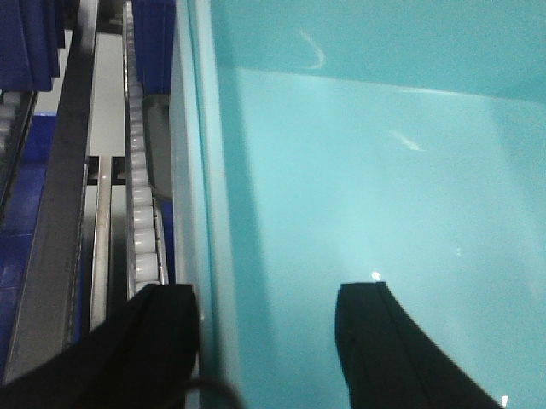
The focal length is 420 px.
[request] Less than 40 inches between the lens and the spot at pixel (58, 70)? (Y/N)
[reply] Y
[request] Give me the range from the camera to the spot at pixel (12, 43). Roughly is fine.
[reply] approximately 52 centimetres
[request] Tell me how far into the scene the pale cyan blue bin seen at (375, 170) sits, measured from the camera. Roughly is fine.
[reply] approximately 24 centimetres
